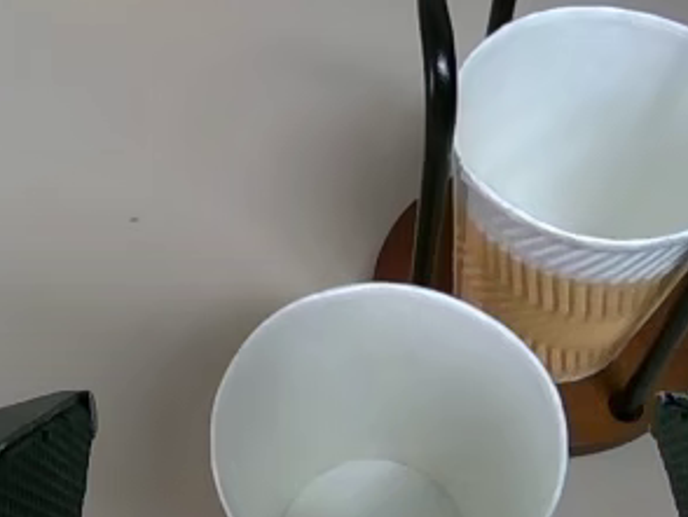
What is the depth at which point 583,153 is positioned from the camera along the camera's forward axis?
0.272m

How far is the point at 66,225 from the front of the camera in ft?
1.076

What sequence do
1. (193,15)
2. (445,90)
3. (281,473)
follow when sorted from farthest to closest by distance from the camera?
(193,15)
(281,473)
(445,90)

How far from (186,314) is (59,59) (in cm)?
13.3

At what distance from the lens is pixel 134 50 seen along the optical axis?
1.224ft

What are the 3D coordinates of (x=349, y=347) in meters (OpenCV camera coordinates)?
(0.001, 0.022, 0.228)

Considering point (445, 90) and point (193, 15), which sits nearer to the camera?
point (445, 90)

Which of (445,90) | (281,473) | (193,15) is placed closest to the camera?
(445,90)

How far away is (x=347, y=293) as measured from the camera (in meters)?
0.214

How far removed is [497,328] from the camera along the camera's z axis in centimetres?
21.2

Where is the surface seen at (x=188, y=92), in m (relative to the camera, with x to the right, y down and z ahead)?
(-0.060, -0.063, 0.360)

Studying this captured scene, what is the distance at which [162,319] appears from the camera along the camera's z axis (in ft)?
1.004

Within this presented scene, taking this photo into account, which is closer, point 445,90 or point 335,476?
point 445,90

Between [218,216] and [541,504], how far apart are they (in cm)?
16.9

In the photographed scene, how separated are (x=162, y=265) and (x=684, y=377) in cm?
17.2

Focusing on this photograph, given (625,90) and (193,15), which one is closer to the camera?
(625,90)

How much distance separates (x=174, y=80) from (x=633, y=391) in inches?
8.15

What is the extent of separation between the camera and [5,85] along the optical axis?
366 millimetres

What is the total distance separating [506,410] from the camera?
8.77 inches

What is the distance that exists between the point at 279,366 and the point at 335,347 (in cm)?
1.5

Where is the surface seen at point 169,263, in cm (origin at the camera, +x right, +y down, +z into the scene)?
(-6.0, 0.2, 31.8)

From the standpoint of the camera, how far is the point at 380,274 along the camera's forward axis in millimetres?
311

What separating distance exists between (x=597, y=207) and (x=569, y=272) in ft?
0.215
